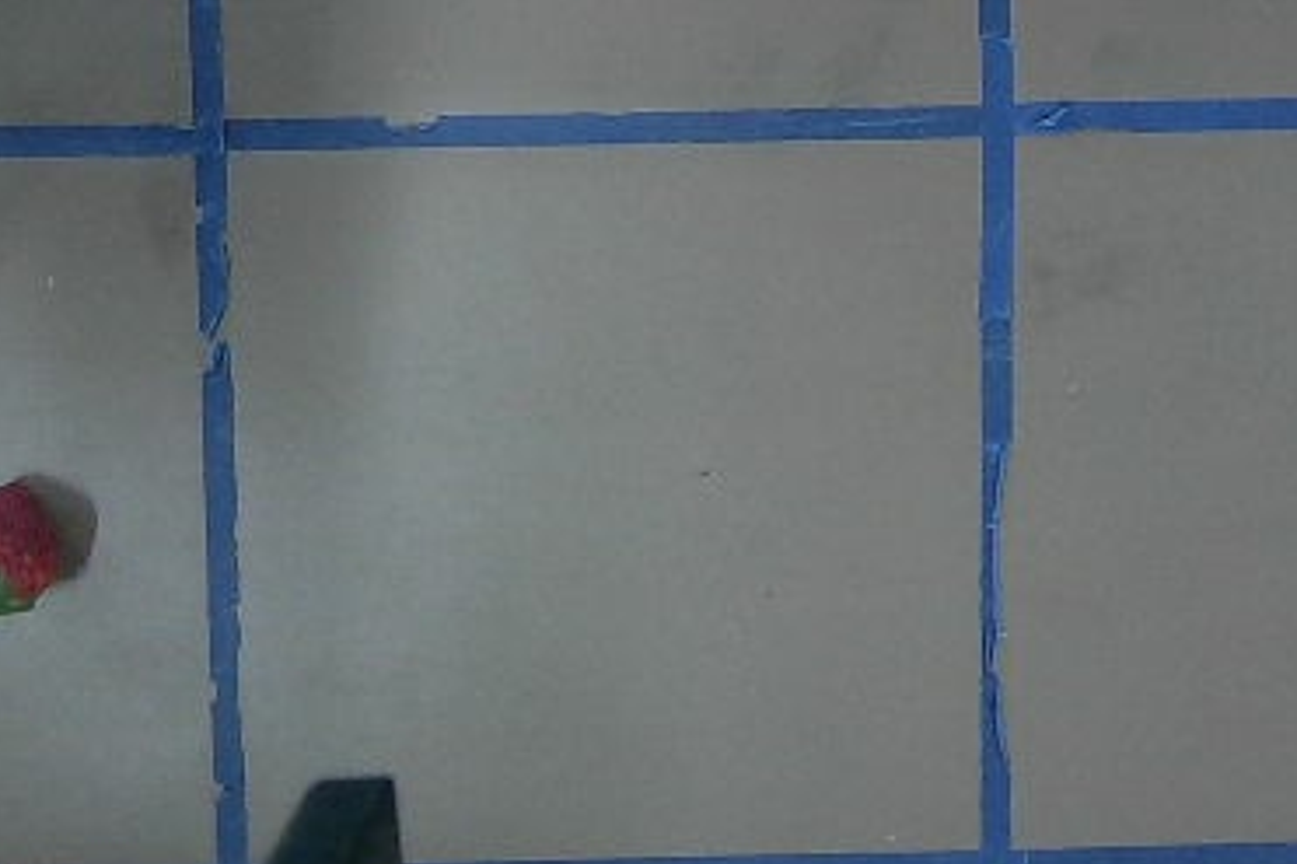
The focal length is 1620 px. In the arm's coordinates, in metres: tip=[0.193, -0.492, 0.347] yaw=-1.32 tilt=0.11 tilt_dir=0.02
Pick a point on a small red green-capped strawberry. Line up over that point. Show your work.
Small red green-capped strawberry: at (5, 554)
Going straight down, the gripper lands at: (785, 412)
Offset right in the image ~ -0.234 m
Offset up in the image ~ -0.034 m
Image right, in the arm's axes = (cos(yaw), sin(yaw)) = (cos(-1.32), sin(-1.32)) = (0.248, -0.969)
Image up, in the arm's axes = (-sin(yaw), cos(yaw)) = (0.969, 0.248)
Move = offset right * image right + offset up * image up = -0.234 * (0.248, -0.969) + (-0.034) * (0.969, 0.248) = (-0.091, 0.218) m
Target = tip + move = (0.193, -0.492) + (-0.091, 0.218) = (0.102, -0.274) m
Distance to move = sqrt((-0.091)**2 + 0.218**2) = 0.236 m
Lined up already (within 0.02 m)? 0.236 >= 0.02, so no
